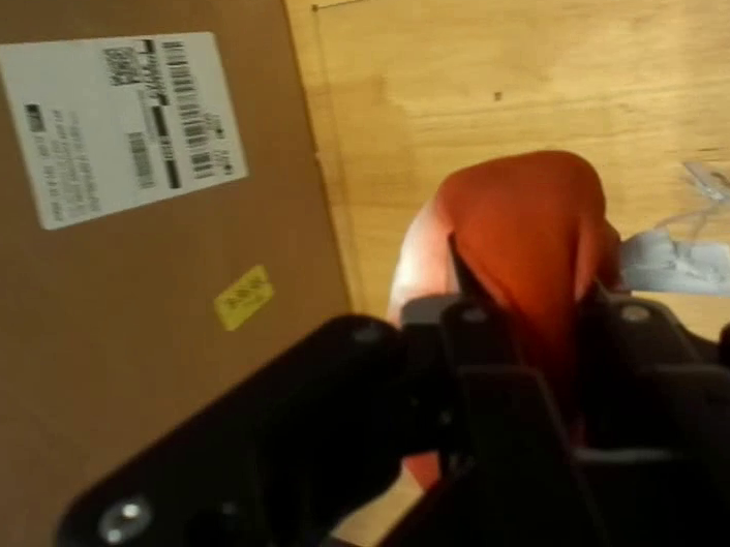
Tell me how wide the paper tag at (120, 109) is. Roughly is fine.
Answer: 10 centimeters
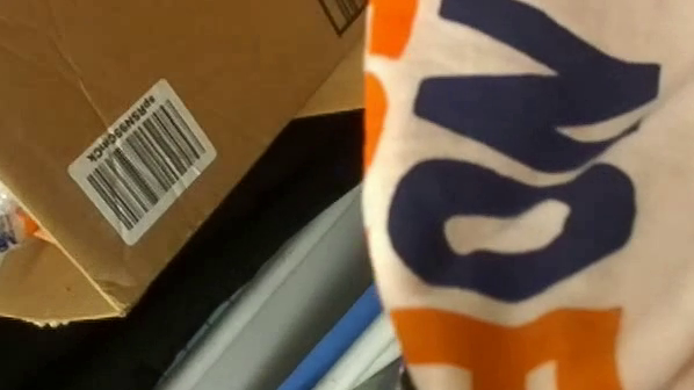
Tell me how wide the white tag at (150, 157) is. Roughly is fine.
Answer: 5 centimeters
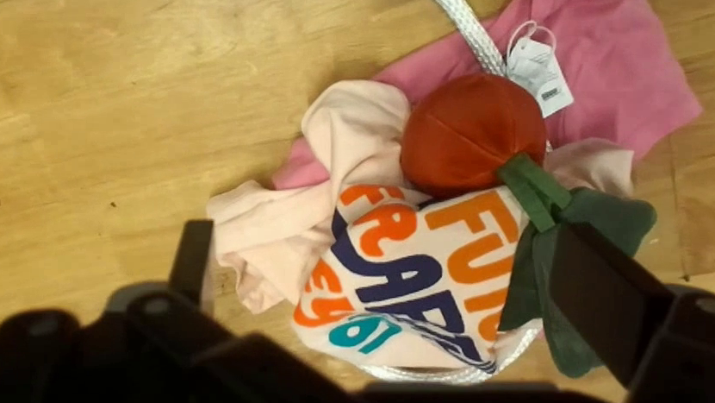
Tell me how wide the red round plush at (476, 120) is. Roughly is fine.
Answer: 8 centimeters
